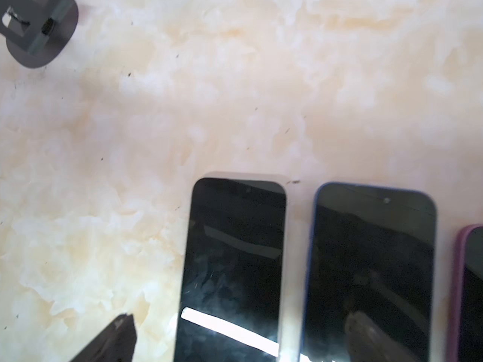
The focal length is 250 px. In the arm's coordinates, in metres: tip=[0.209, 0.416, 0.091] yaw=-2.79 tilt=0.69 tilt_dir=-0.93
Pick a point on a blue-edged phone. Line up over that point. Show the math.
Blue-edged phone: at (371, 270)
Going straight down, the gripper lands at: (262, 287)
Gap right in the picture: about 0.068 m
Gap up in the picture: about 0.012 m
Picture right, in the arm's axes = (cos(yaw), sin(yaw)) = (cos(-2.79), sin(-2.79)) = (-0.939, -0.344)
Picture up, in the arm's axes = (-sin(yaw), cos(yaw)) = (0.344, -0.939)
Move = gap right * picture right + gap up * picture up = 0.068 * (-0.939, -0.344) + 0.012 * (0.344, -0.939) = (-0.060, -0.035) m
Goal = tip + move = (0.209, 0.416) + (-0.060, -0.035) = (0.149, 0.381) m
Distance to move = sqrt((-0.060)^2 + (-0.035)^2) = 0.069 m
Lined up before the move (within 0.02 m)? 0.069 >= 0.02, so no
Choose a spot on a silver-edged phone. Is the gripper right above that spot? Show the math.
Silver-edged phone: at (232, 290)
Going straight down, the gripper lands at: (262, 287)
Gap right in the picture: about -0.021 m
Gap up in the picture: about -0.002 m
Picture right, in the arm's axes = (cos(yaw), sin(yaw)) = (cos(-2.79), sin(-2.79)) = (-0.939, -0.344)
Picture up, in the arm's axes = (-sin(yaw), cos(yaw)) = (0.344, -0.939)
Move = gap right * picture right + gap up * picture up = -0.021 * (-0.939, -0.344) + (-0.002) * (0.344, -0.939) = (0.019, 0.009) m
Goal = tip + move = (0.209, 0.416) + (0.019, 0.009) = (0.228, 0.425) m
Distance to move = sqrt(0.019^2 + 0.009^2) = 0.021 m
Lined up (within 0.02 m)? 0.021 >= 0.02, so no
